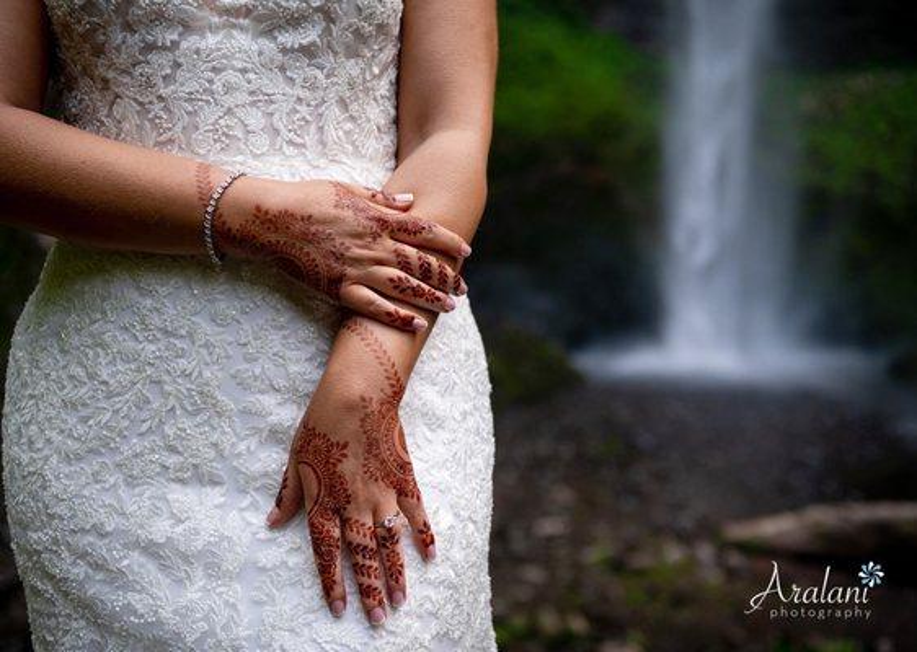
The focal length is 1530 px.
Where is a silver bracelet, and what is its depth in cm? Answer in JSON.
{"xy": [211, 217], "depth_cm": 105.2}
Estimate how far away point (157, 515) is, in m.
1.073
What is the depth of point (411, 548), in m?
1.073
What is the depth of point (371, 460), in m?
1.043
